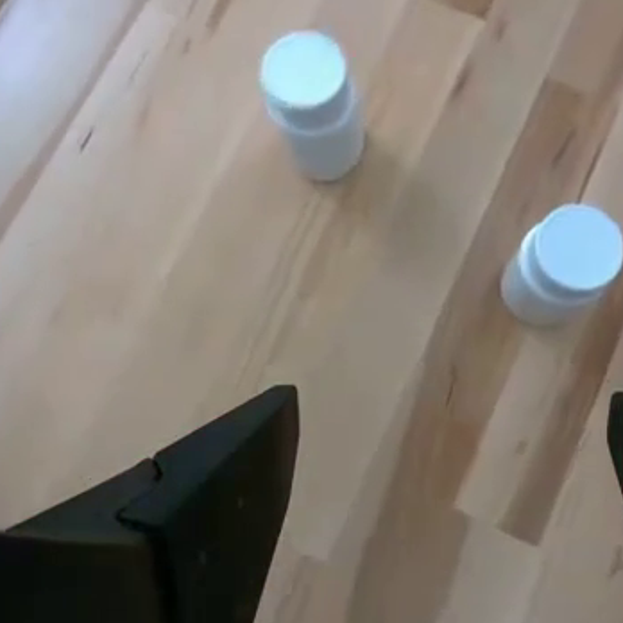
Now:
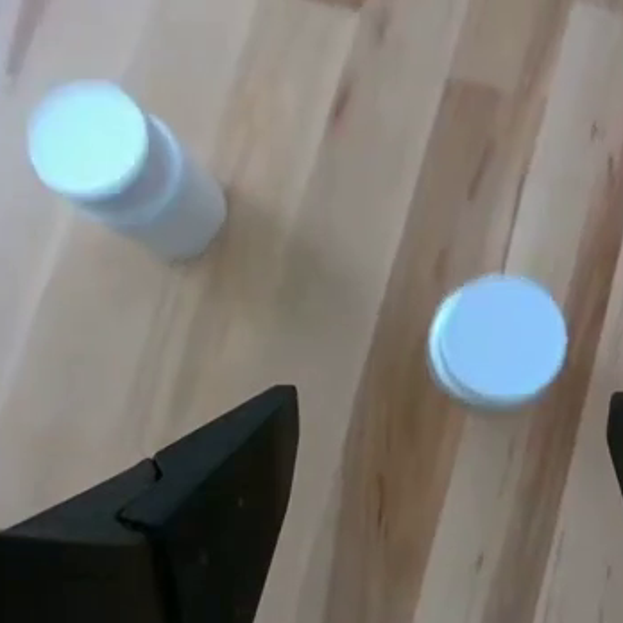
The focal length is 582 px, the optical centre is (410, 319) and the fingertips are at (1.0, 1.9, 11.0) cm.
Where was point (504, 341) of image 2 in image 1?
[582, 248]
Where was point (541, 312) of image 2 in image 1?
[610, 234]
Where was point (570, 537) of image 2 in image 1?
[593, 437]
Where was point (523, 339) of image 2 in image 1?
[595, 249]
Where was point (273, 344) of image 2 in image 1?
[382, 263]
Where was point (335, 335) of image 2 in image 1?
[432, 258]
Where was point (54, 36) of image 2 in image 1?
[247, 3]
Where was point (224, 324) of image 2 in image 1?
[346, 242]
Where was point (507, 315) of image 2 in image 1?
[585, 233]
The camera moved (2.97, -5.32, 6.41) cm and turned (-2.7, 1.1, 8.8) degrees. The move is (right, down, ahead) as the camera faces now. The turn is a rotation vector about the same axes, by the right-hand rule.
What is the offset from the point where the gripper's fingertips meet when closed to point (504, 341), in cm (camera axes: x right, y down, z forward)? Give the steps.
Same point in image 1: (582, 248)
Lens distortion: small
Corrected for the turn = (582, 248) rotated by (2.7, -1.1, -8.8) degrees = (556, 196)
Disparity in y = 196 - 341 = -145 px
Pixels from centre = 196 - 319 = -123 px
Depth = (focal length · move down - pixels from centre · move ahead) / disparity = (582 · (-5.32) - (-123) · 6.41) / (-145) = (-3096.24 - (-788.43)) / (-145) = -2307.81 / (-145) = 15.9 cm
Right of the camera = (x - centre x) · depth / focal length = (504 - 410) · 15.9 / 582 = 2.6 cm
Down from the camera = (y - centre y) · depth / focal length = (341 - 319) · 15.9 / 582 = 0.6 cm
Offset = (right, down, depth) - fingertips = (2.6, 0.6, 15.9) - (1.0, 1.9, 11.0) = (1.6, -1.3, 4.9) cm
Is that point where the fingertips would close? no
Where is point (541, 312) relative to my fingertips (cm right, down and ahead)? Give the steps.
Same point in image 1: (610, 234)
Lens distortion: small
Corrected for the turn = (610, 234) rotated by (2.7, -1.1, -8.8) degrees = (582, 178)
Disparity in y = 178 - 312 = -134 px
Pixels from centre = 178 - 319 = -141 px
Depth = (focal length · move down - pixels from centre · move ahead) / disparity = (582 · (-5.32) - (-141) · 6.41) / (-134) = (-3096.24 - (-903.81)) / (-134) = -2192.43 / (-134) = 16.4 cm
Right of the camera = (x - centre x) · depth / focal length = (541 - 410) · 16.4 / 582 = 3.7 cm
Down from the camera = (y - centre y) · depth / focal length = (312 - 319) · 16.4 / 582 = -0.2 cm
Offset = (right, down, depth) - fingertips = (3.7, -0.2, 16.4) - (1.0, 1.9, 11.0) = (2.7, -2.1, 5.4) cm
Is that point where the fingertips would close? no
